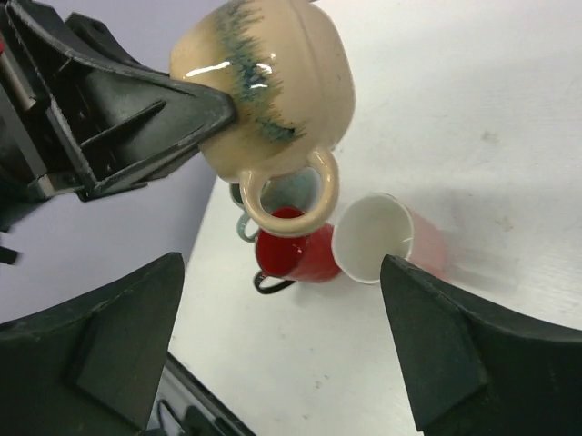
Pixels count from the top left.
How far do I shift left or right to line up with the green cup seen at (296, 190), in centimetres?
Right 1.2cm.
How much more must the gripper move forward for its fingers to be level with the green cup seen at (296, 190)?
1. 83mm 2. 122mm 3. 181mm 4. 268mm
4.
